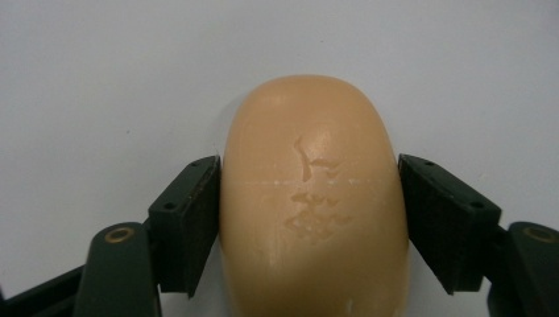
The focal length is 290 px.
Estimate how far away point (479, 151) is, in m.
0.11
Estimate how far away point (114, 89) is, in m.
0.12
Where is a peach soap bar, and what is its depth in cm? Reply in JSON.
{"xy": [313, 230], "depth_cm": 6.9}
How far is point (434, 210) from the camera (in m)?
0.07
